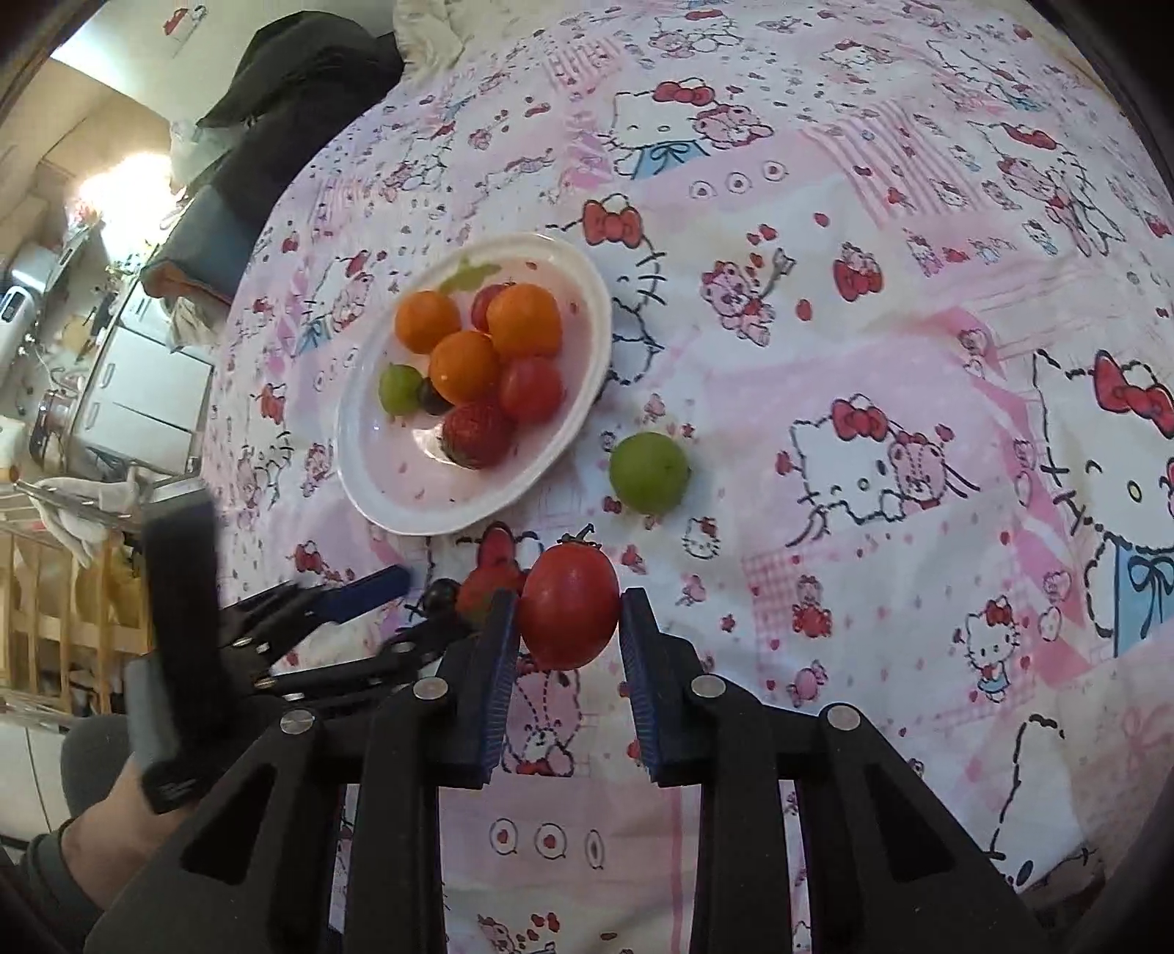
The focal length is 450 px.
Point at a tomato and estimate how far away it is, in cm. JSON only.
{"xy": [569, 611], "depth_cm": 11.4}
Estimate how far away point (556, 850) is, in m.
0.15
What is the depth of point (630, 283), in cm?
22.3
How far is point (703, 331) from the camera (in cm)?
19.9
